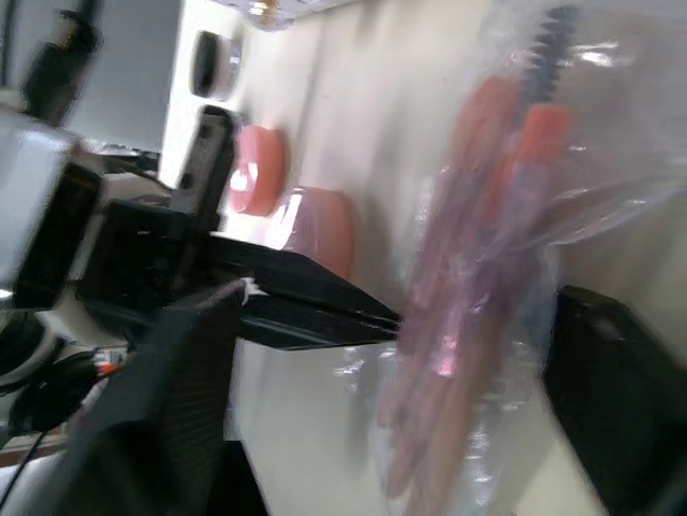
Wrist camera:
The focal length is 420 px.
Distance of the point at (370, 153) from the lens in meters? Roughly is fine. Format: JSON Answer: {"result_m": 0.16}
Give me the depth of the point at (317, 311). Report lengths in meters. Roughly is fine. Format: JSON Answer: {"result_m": 0.13}
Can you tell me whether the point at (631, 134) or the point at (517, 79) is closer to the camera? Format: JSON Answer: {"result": "point at (631, 134)"}
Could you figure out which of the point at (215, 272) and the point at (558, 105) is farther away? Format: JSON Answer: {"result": "point at (215, 272)"}
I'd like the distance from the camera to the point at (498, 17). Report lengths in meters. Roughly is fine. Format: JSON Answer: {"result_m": 0.10}
